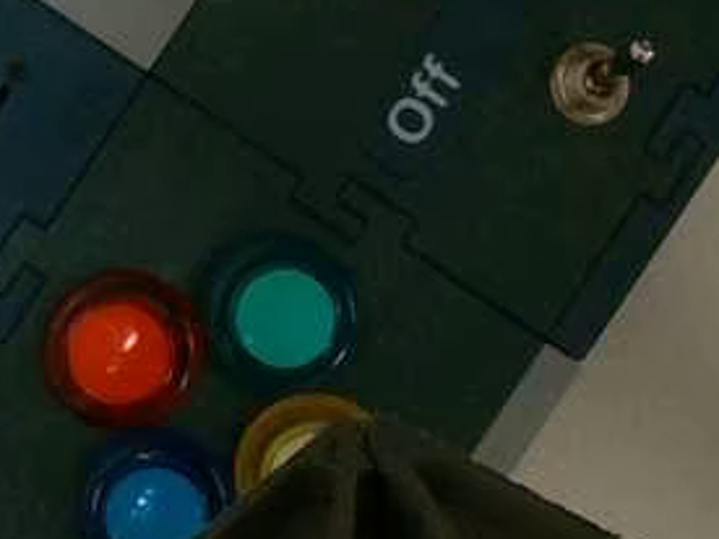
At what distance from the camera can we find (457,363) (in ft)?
0.78

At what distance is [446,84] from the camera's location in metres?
0.23

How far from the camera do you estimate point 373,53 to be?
0.23 m

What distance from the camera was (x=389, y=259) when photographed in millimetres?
233

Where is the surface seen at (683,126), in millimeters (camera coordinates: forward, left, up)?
(240, -67, 30)

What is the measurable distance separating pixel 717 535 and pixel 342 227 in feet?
0.57

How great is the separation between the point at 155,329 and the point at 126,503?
3.6 cm

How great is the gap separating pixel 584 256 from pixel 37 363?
0.12 metres

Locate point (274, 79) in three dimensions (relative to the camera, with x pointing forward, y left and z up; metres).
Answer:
(0.228, 0.017, 0.039)

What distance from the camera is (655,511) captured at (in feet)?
1.09

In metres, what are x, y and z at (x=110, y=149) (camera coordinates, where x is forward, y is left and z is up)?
(0.224, 0.050, 0.024)

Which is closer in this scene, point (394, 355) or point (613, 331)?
point (394, 355)

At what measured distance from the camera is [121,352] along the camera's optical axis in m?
0.22

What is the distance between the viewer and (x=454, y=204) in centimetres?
23.5

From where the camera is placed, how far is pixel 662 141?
24.0cm

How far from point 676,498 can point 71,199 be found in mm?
202

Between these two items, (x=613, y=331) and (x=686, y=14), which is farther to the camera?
(x=613, y=331)

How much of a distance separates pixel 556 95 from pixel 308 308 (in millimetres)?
68

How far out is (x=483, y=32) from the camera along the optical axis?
0.23m

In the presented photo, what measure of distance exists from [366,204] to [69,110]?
0.06 m
